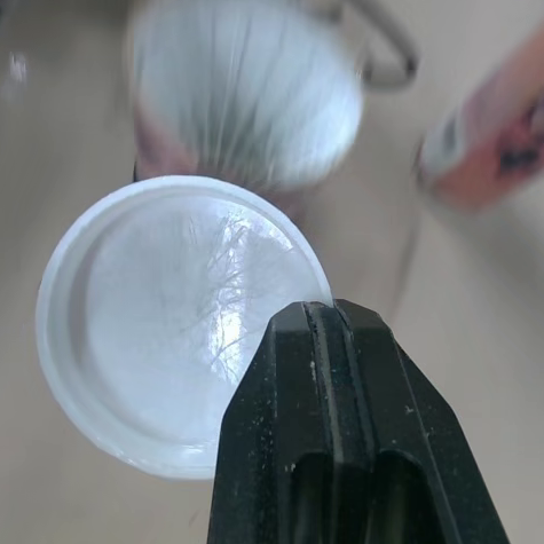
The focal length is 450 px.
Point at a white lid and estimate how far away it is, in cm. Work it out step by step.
Pixel: (164, 285)
Endpoints: (85, 433), (250, 192)
Apparent span = √((250 - 85)² + (433 - 192)²) = 292 px
Actual span ≈ 6.6 cm
Depth = focal length · actual span / apparent span = 450 · 6.6 / 292 = 10.2 cm
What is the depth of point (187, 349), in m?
0.112
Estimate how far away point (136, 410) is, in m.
0.106
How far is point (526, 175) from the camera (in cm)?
25.7
